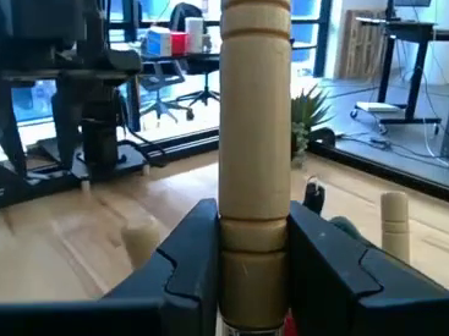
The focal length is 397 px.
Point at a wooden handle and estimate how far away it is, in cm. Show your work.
Pixel: (254, 86)
Edges: (219, 146), (290, 146)
Size in the image = 290 - 219 = 71 px
Real size ≈ 1.7 cm
Distance = focal length · real size / size in the image = 397 · 1.7 / 71 = 9.5 cm
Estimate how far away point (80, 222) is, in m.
0.522
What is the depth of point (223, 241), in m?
0.092
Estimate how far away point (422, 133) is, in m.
3.633
